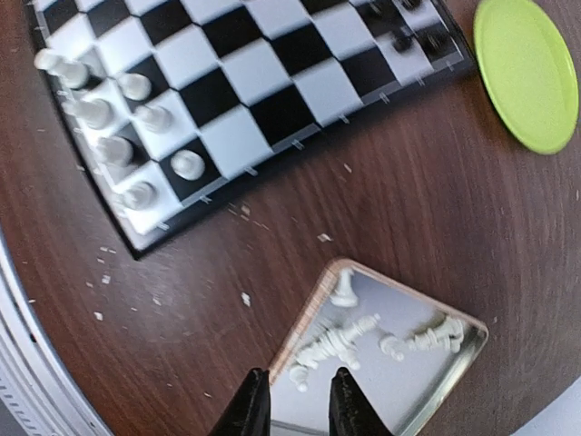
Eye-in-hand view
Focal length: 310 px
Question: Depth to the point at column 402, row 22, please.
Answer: around 18 cm

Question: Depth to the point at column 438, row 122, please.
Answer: around 21 cm

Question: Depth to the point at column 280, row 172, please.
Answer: around 18 cm

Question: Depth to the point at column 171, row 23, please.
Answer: around 16 cm

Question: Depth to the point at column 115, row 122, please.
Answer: around 16 cm

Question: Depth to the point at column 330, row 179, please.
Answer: around 20 cm

